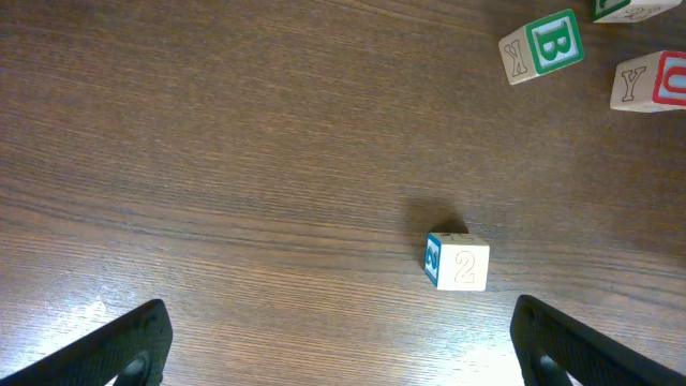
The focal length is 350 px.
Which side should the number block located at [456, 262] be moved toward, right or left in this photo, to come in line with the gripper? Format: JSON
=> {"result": "left"}
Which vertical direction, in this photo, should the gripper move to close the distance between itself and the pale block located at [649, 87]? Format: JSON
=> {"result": "up"}
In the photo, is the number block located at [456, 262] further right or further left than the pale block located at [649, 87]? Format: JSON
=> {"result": "left"}
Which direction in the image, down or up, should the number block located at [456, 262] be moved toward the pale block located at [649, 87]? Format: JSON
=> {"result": "up"}
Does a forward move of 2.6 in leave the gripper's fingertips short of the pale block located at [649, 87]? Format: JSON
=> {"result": true}
